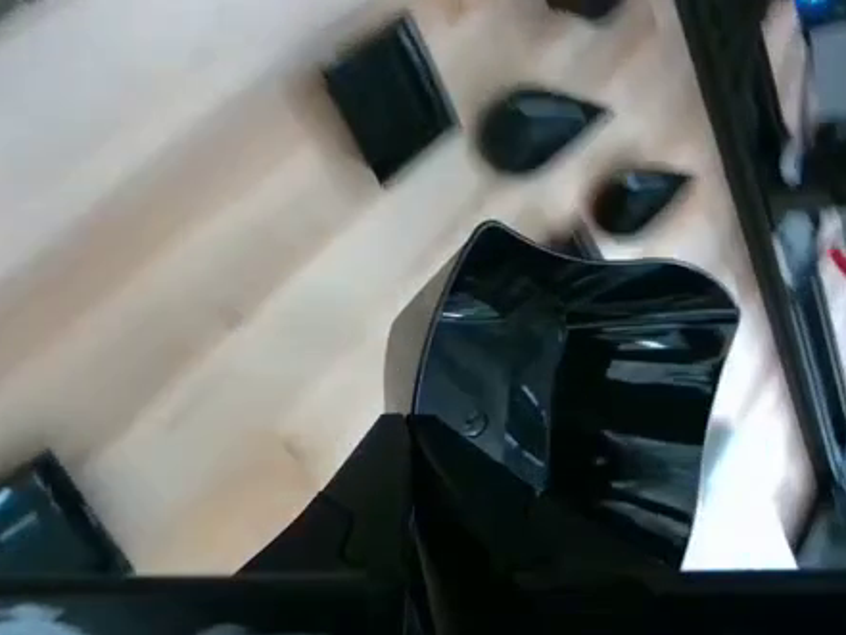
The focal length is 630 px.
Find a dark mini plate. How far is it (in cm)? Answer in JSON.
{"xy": [386, 89], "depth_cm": 29.1}
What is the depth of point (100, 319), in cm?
23.6
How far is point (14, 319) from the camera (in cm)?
22.0
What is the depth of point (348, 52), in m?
0.278
